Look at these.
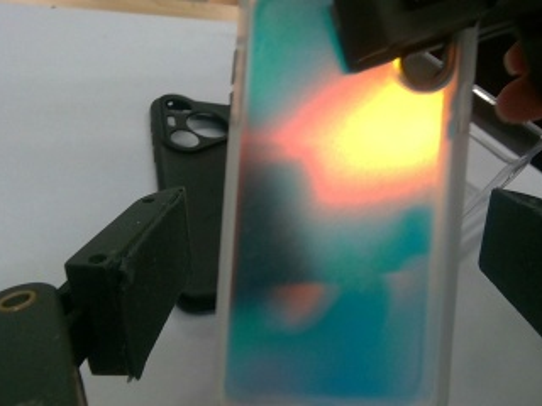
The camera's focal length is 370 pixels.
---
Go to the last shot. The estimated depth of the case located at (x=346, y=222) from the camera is 11.0 cm.
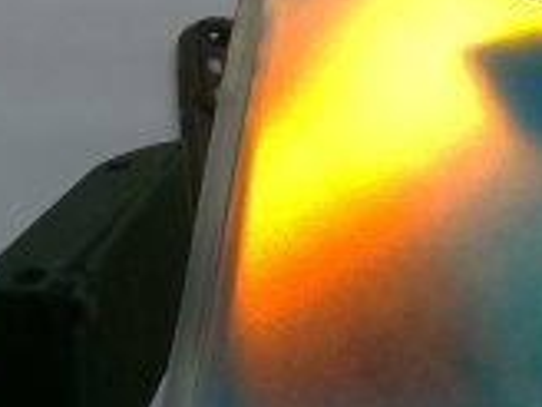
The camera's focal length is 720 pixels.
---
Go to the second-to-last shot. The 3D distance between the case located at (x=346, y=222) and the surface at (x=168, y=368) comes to 9.8 cm.
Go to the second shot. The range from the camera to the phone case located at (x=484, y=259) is 8.4 cm.
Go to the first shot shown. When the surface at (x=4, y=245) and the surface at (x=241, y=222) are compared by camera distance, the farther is the surface at (x=4, y=245).
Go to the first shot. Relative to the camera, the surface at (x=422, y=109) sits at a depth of 11.0 cm.
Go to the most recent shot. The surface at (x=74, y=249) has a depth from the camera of 7.5 cm.
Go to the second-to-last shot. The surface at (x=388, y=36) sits 10.0 cm from the camera.
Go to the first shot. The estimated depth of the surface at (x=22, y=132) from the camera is 22.0 cm.
